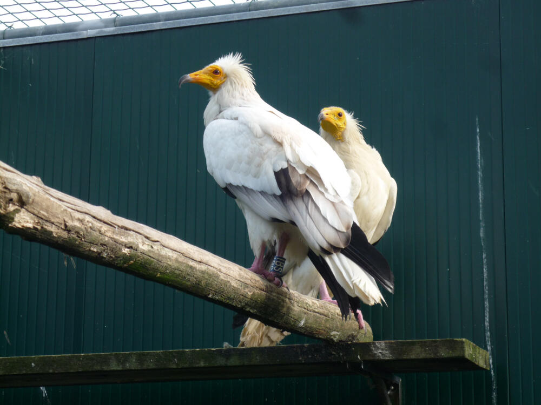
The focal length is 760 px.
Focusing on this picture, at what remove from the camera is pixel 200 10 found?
22.9ft

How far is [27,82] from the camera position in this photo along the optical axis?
290 inches

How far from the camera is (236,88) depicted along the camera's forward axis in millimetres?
5016

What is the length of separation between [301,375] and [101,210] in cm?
281

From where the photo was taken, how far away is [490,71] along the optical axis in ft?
20.0

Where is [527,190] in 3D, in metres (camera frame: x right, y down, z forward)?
(1.96, -0.09, 5.80)

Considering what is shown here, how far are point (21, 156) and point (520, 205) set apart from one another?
452 cm

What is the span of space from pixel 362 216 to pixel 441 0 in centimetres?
218

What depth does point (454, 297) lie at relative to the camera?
577cm

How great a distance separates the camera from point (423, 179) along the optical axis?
20.0 feet

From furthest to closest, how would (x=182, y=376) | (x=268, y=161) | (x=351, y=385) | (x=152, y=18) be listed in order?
(x=152, y=18) > (x=351, y=385) > (x=182, y=376) > (x=268, y=161)

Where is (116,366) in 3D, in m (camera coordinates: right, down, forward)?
(-0.91, 0.97, 4.50)

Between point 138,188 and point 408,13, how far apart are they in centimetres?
279

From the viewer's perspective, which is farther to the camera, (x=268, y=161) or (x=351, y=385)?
(x=351, y=385)

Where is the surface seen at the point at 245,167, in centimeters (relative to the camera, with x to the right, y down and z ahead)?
(-14, -19, 415)

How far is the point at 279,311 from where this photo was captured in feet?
12.6

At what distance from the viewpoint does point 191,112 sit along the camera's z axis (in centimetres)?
684

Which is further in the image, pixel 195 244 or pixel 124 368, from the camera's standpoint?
pixel 195 244

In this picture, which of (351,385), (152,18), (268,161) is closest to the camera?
(268,161)

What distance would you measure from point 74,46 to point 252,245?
12.7ft

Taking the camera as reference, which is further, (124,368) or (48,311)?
(48,311)

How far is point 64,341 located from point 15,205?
459cm

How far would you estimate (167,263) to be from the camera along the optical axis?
3.05m
